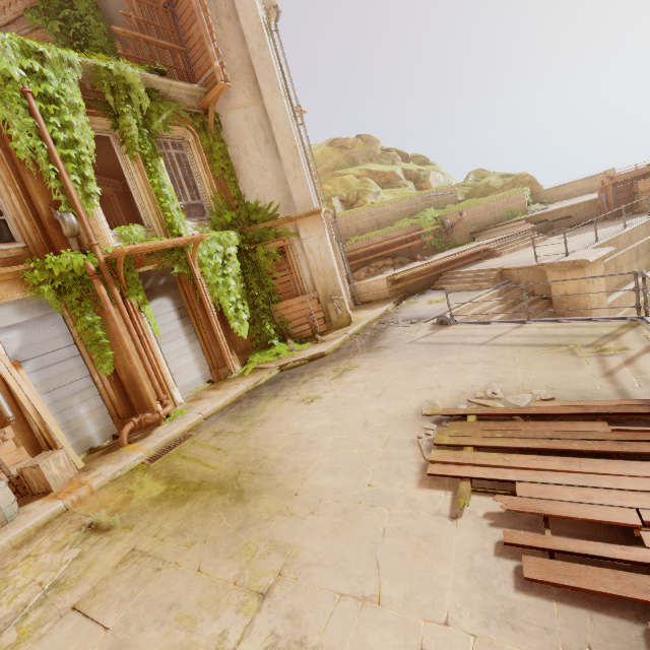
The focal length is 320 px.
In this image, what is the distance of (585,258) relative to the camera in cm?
998

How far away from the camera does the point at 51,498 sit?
6.35 metres

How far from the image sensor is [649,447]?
11.8 feet

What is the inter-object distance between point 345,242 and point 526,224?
384 inches

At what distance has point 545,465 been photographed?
12.4ft

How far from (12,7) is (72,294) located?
31.8ft

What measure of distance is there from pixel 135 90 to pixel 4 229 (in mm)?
4939

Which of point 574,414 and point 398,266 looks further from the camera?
point 398,266

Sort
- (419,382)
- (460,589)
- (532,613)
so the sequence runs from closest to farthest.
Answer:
(532,613)
(460,589)
(419,382)

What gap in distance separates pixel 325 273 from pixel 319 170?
778 inches

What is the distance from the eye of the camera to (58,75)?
743 centimetres

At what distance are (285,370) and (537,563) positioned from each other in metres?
8.03

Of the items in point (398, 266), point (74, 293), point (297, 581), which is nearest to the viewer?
point (297, 581)

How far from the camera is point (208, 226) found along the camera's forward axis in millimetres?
10797

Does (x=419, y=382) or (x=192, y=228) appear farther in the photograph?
(x=192, y=228)

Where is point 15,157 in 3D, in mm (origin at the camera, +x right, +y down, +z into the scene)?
(-6702, -3621, 7043)

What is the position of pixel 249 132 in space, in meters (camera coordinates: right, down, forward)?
(-2.64, -6.70, 11.32)

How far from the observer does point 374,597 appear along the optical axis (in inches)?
120

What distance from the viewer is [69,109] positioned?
301 inches

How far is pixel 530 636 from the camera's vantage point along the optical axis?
8.09 feet

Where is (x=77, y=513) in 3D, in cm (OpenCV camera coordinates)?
(-446, 339, 586)

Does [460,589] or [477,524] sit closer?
[460,589]

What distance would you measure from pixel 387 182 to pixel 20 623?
29017mm
